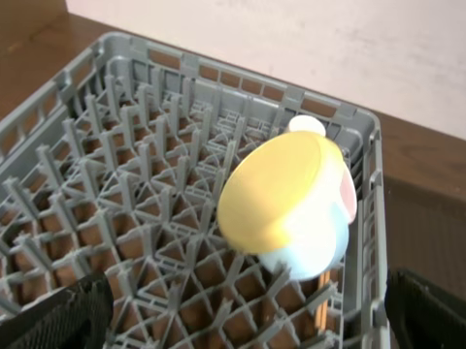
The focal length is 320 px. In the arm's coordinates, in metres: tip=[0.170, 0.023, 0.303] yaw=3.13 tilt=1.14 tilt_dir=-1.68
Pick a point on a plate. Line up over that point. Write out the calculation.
Plate: pixel (278, 189)
Going straight down, the gripper lands: below the picture
Offset right in the picture: about 0.081 m
Offset up in the picture: about 0.183 m
Picture right, in the arm's axes = (cos(yaw), sin(yaw)) = (cos(3.13), sin(3.13)) = (-1.000, 0.012)
Picture up, in the arm's axes = (-sin(yaw), cos(yaw)) = (-0.012, -1.000)
Move = offset right * picture right + offset up * picture up = 0.081 * (-1.000, 0.012) + 0.183 * (-0.012, -1.000) = (-0.083, -0.182) m
Goal = tip + move = (0.170, 0.023) + (-0.083, -0.182) = (0.087, -0.159) m
Distance to move = sqrt((-0.083)^2 + (-0.182)^2) = 0.200 m
Lined up before the move (within 0.02 m)? 0.200 >= 0.02, so no
